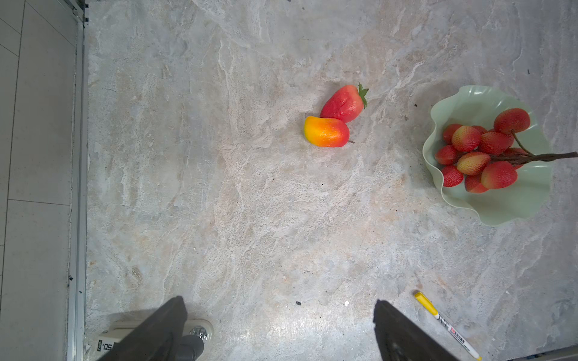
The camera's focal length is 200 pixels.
> On the wrist camera, does the arm need to shift up or down to be pointed dead at the red fruit at <346, 104>?
A. up B. down
A. up
> Determine if the marker at <420, 296> is positioned left of the end effector.
A. No B. Yes
A. No
> Along the approach axis, how far is the red fruit at <346, 104> ahead of the jaws?
A. 224 mm B. 316 mm
B. 316 mm
> Do you need to move left to be aligned with the red fruit at <346, 104>?
A. Yes B. No
B. No
